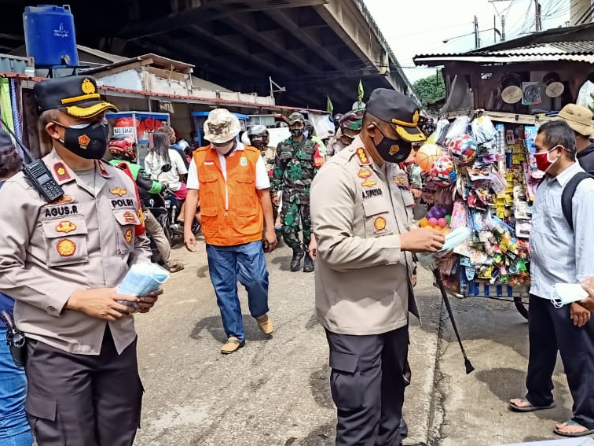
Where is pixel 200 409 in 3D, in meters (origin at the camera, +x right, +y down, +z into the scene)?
(-0.65, 1.27, 4.42)

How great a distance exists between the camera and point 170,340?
5.95m

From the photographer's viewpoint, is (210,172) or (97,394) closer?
(97,394)

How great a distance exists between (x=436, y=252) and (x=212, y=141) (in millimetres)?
3082

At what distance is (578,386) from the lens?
3612 mm

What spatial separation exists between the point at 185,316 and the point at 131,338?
13.0 feet

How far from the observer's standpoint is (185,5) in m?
16.7

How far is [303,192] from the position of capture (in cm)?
857

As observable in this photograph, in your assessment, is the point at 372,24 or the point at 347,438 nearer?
the point at 347,438

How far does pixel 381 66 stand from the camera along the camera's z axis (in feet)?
101

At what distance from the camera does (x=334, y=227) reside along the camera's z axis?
274 centimetres

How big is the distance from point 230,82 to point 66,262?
1213 inches

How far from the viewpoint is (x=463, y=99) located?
15.1m

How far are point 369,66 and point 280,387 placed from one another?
27789 mm

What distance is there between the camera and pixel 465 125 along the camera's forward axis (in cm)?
496

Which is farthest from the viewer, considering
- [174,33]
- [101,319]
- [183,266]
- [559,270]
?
[174,33]

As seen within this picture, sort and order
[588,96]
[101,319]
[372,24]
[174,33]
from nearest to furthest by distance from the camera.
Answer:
[101,319], [588,96], [174,33], [372,24]

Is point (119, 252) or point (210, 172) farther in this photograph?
point (210, 172)

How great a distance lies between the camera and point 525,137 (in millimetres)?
5008

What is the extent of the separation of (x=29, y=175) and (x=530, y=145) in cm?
364

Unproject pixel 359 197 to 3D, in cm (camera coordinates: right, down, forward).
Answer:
(28, -11, 282)

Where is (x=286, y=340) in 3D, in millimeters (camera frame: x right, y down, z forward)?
(-88, 1039, 5713)

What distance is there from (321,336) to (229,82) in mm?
28119
